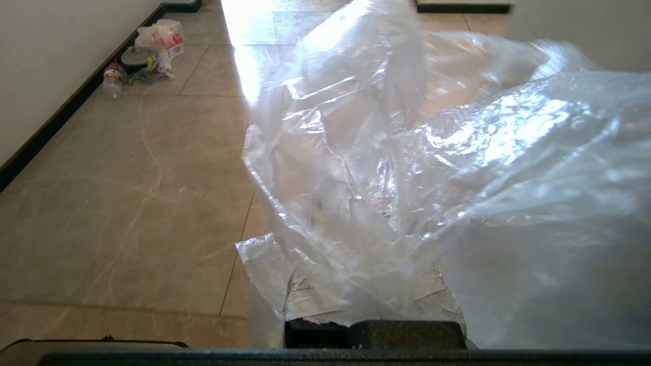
Question: distance the surface at (x=151, y=317) and the surface at (x=96, y=222)
In cm, please.
Answer: Close to 35.1 centimeters.

Question: How far does the surface at (x=96, y=222) lie from the point of view of this shot? In cm, please.
Answer: Roughly 88.3 centimeters from the viewpoint.

Question: Depth check: is the surface at (x=154, y=222) in front of the surface at (x=151, y=317) from the camera's point of view? (yes/no)
Answer: No.

Question: nearer the camera? the surface at (x=164, y=198) or the surface at (x=241, y=98)
Answer: Going with the surface at (x=164, y=198).

Question: I want to know how far the surface at (x=126, y=174) is from the surface at (x=154, y=222). In cm, please.
Answer: Estimated: 23.8 centimeters.

Question: What is the depth value of the surface at (x=126, y=174)? In cm, please.
Answer: Close to 100.0 centimeters.

